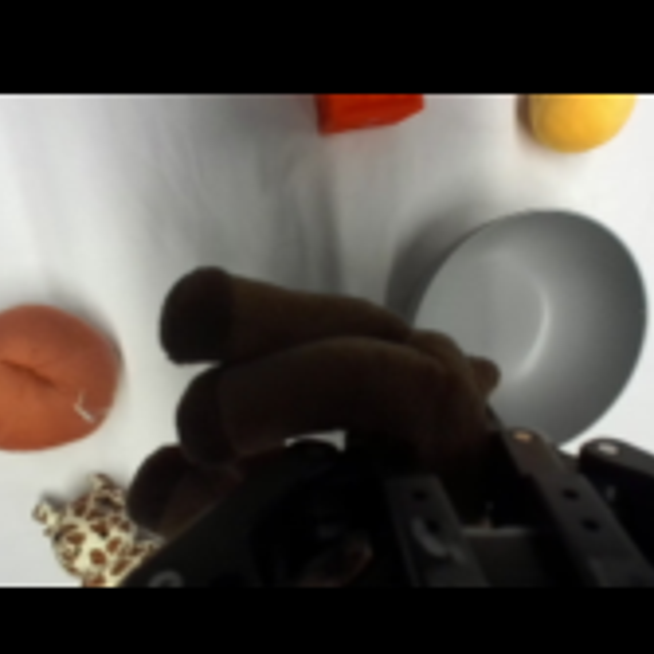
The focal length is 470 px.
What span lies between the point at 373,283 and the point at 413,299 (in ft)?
0.145

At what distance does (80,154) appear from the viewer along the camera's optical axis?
0.313m

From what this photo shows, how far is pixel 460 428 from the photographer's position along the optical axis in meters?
0.115

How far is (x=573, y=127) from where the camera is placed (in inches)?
12.01

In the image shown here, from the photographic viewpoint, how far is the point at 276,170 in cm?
33.1

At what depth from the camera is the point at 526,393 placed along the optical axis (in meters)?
0.385

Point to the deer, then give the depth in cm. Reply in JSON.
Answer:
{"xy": [99, 534], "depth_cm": 34.9}

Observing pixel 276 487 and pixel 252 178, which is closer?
pixel 276 487

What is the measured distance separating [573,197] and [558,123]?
0.078 meters

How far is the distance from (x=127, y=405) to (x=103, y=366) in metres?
0.051

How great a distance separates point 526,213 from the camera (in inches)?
11.87

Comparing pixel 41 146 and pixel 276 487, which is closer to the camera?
pixel 276 487

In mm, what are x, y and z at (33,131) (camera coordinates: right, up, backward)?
(-180, 120, -306)

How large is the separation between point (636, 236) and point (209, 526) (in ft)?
1.369

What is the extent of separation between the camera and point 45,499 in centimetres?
36.3

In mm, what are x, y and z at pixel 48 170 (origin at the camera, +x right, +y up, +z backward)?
(-175, 99, -312)

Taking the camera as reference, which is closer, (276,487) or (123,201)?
(276,487)

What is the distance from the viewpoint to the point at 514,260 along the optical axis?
0.360 meters
